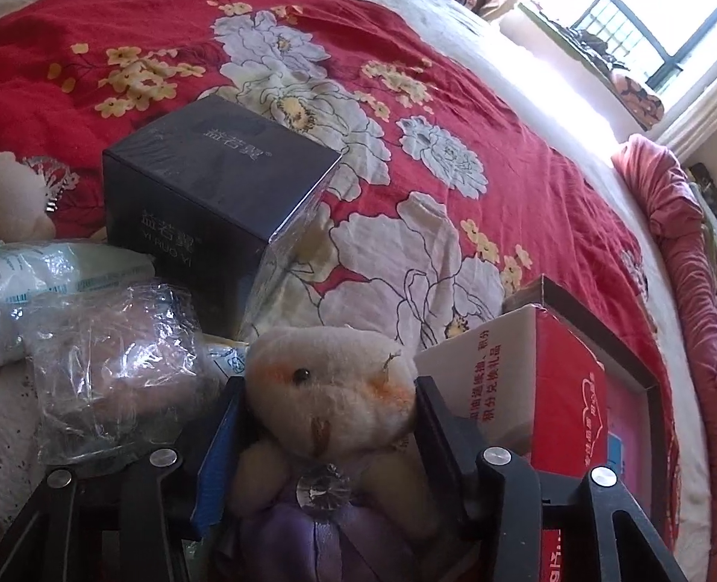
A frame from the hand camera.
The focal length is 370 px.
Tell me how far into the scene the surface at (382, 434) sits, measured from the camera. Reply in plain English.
Close to 9.5 cm.
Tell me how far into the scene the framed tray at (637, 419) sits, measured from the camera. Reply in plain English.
Close to 28.0 cm.
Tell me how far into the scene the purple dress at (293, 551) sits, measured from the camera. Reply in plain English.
Close to 7.9 cm.
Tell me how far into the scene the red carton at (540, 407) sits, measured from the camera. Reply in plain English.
Close to 9.8 cm.
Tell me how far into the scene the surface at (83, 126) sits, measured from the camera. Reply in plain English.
Close to 16.2 cm.
